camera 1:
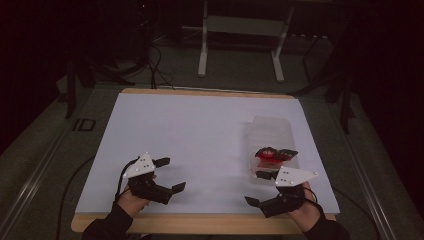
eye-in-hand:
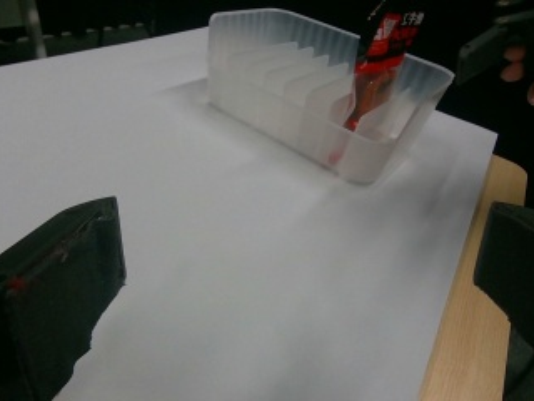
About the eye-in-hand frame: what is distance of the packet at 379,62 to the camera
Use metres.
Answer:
~0.318 metres
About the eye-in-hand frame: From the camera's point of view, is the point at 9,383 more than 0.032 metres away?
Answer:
Yes
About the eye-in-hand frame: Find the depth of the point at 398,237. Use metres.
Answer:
~0.296 metres
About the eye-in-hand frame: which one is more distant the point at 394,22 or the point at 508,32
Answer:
The point at 394,22
